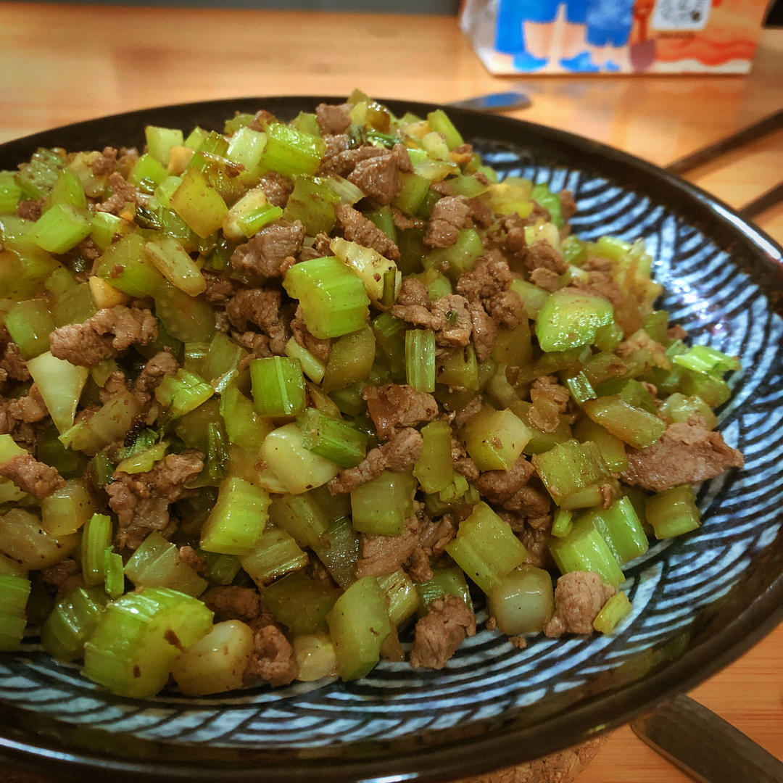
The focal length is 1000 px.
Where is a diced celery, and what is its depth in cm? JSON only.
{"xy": [143, 639], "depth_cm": 16.2}
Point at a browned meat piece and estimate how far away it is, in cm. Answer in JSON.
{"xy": [681, 457], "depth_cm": 20.0}
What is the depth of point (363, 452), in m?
0.18
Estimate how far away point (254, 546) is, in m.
0.18
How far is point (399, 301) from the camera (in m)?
0.19
